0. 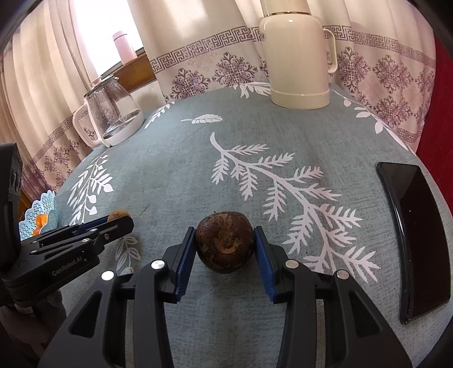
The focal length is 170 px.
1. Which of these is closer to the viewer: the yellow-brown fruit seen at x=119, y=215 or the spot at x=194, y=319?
The spot at x=194, y=319 is nearer.
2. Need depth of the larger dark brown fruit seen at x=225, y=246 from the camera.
Approximately 10.3 centimetres.
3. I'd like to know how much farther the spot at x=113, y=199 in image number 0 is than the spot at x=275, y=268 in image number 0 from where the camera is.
15.7 centimetres behind.
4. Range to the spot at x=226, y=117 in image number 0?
Roughly 29.7 centimetres.
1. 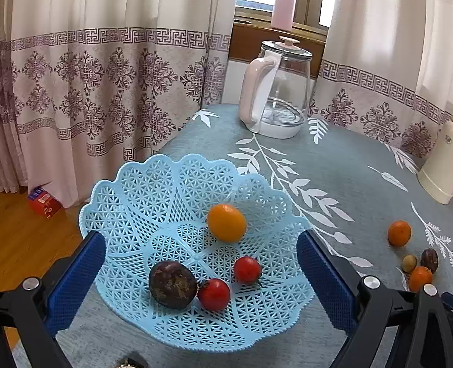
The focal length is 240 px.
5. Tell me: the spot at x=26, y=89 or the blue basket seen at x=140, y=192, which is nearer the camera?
The blue basket seen at x=140, y=192 is closer.
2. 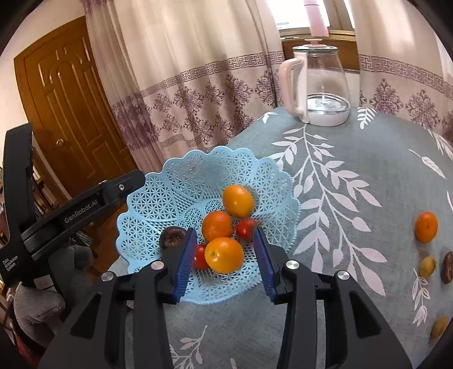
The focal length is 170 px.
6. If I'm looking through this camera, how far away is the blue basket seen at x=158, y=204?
It's 24.4 centimetres away.
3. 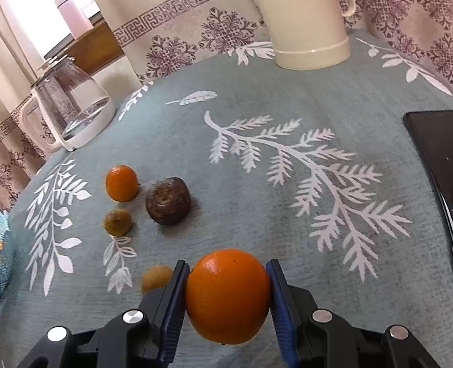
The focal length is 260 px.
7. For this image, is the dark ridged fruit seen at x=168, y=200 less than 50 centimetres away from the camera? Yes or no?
Yes.
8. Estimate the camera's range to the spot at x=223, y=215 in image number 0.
Maybe 11.3 centimetres.
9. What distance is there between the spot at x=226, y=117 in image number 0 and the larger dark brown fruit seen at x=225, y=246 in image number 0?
I'd say 25.2 centimetres.
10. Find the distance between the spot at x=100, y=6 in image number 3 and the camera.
Approximately 45.2 centimetres.
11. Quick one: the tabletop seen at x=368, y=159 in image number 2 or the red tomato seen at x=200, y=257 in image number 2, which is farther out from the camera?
That's the tabletop.
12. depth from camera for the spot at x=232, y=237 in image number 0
It's 10.5 centimetres away.
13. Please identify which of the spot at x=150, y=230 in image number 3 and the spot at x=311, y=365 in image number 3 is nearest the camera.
The spot at x=311, y=365 in image number 3, I think.
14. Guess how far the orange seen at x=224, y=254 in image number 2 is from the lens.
It's about 15.3 centimetres away.
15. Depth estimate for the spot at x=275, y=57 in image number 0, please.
23.2 centimetres from the camera.
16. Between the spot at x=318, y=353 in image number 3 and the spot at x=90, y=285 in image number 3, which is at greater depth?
The spot at x=90, y=285 in image number 3 is the more distant one.
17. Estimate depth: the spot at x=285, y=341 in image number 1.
Depth: 17.8 centimetres.
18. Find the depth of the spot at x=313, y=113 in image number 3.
Estimated at 25.0 centimetres.
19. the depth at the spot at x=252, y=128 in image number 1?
Depth: 48.9 centimetres.
